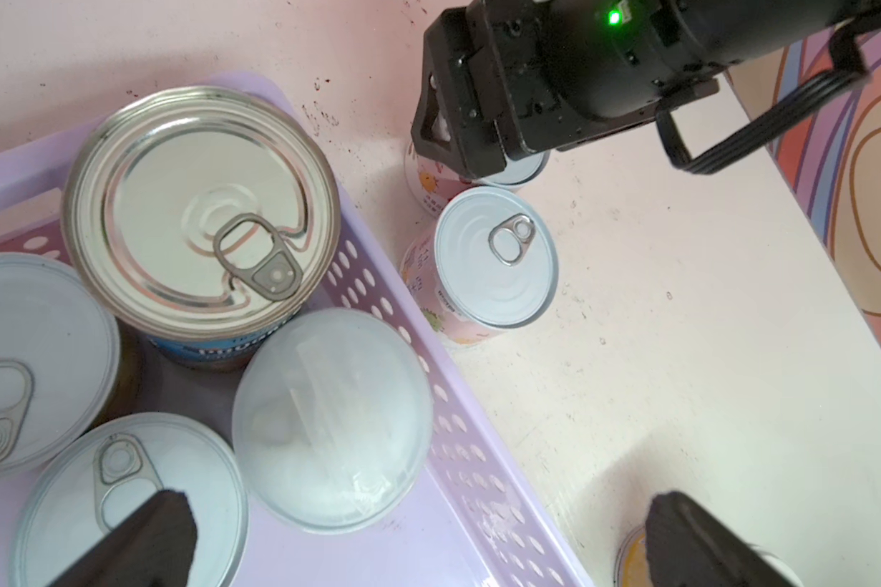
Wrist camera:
With depth held fixed, what translation aligns the gripper with the pale-lidded can at 203,193? Use centimetres.
Answer:
7.3 to the left; 2.9 up
Say the depth of the pale-lidded can at 203,193. Use centimetres. Leave out the unit.
Answer:
16.4
